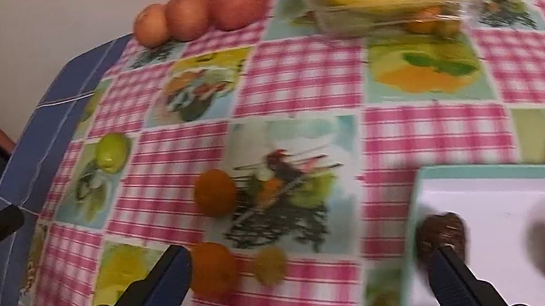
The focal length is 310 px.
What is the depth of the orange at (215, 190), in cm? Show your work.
Real span ≈ 3.7 cm
Edge pixels: (215, 168), (215, 216)
Span in pixels = 216 − 168 = 48 px
Depth = focal length × real span / span in pixels = 310 × 3.7 / 48 = 23.9 cm
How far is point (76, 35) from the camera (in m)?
0.51
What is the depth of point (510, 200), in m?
0.19
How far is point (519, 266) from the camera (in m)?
0.16
